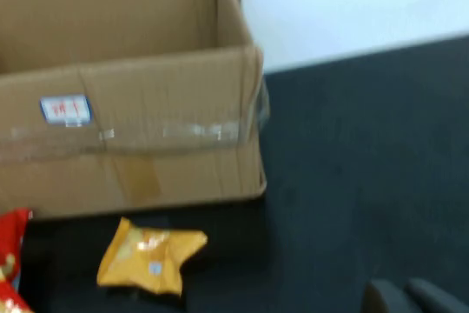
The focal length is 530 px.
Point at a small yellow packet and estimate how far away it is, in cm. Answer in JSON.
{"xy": [143, 256], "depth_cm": 47.3}
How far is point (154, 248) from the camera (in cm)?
47.6
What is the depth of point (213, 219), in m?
0.52
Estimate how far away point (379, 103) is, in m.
0.60
